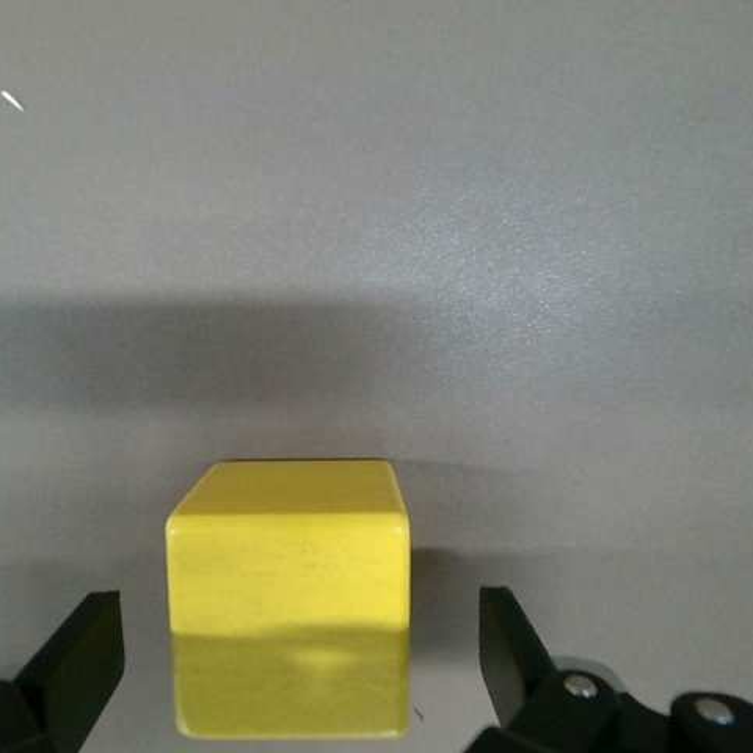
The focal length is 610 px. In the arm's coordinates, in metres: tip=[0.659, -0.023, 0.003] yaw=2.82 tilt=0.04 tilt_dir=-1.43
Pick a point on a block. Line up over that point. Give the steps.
Block: at (287, 589)
Spot straight below the gripper: (301, 599)
Gap right in the picture ≈ 0.000 m
Gap up in the picture ≈ 0.021 m
Picture right, in the arm's axes = (cos(yaw), sin(yaw)) = (cos(2.82), sin(2.82)) = (-0.949, 0.316)
Picture up, in the arm's axes = (-sin(yaw), cos(yaw)) = (-0.316, -0.949)
Move = gap right · picture right + gap up · picture up = 0.000 · (-0.949, 0.316) + 0.021 · (-0.316, -0.949) = (-0.007, -0.020) m
New position = tip + move = (0.659, -0.023) + (-0.007, -0.020) = (0.652, -0.043) m
Distance to move = √((-0.007)² + (-0.020)²) = 0.021 m
Lined up already (within 0.02 m)? 0.021 ≥ 0.02, so no
